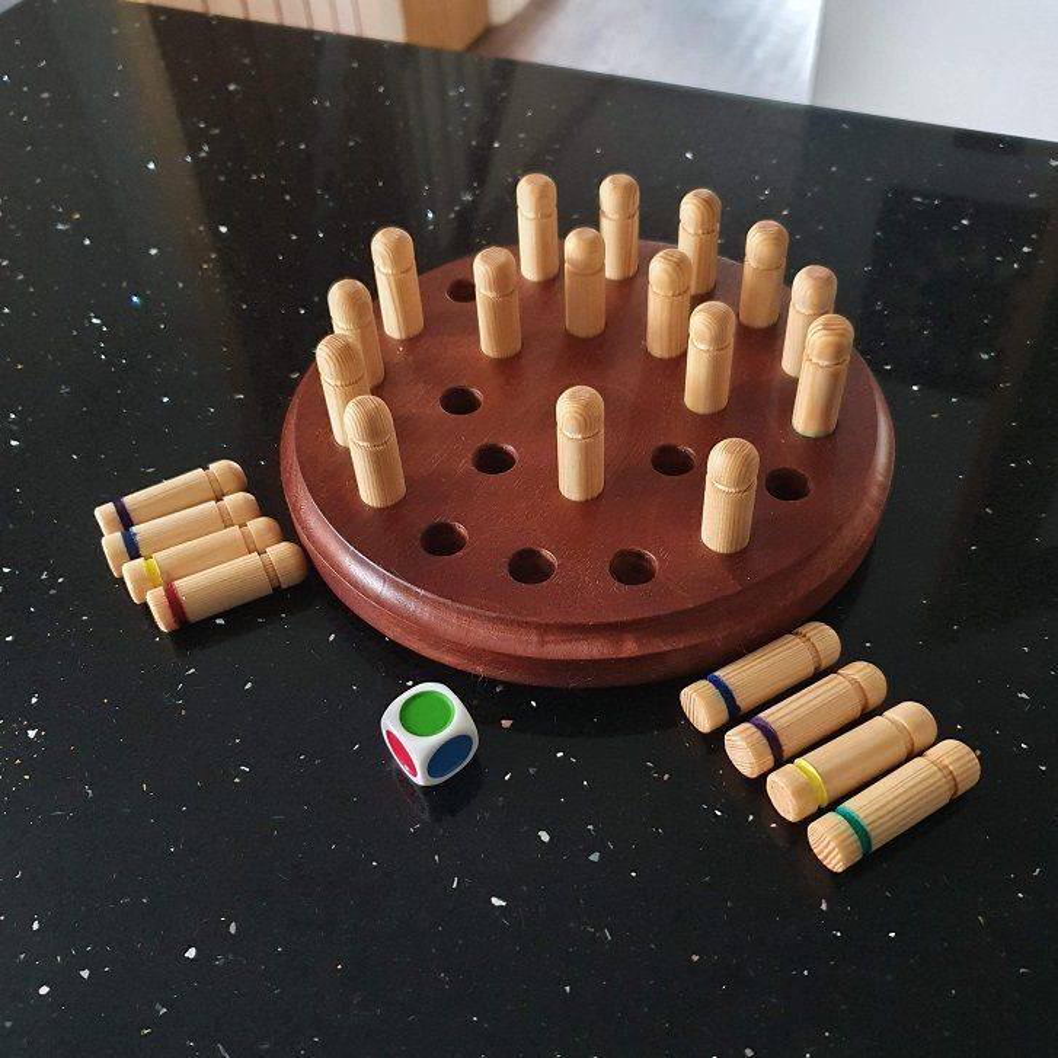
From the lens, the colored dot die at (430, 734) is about 50.1cm away.
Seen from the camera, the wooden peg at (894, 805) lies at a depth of 48.6cm.
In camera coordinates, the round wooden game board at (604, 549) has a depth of 52.7cm.
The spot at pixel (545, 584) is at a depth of 52.0cm.
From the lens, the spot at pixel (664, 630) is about 51.4cm away.
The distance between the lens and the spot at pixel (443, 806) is 50.4cm.
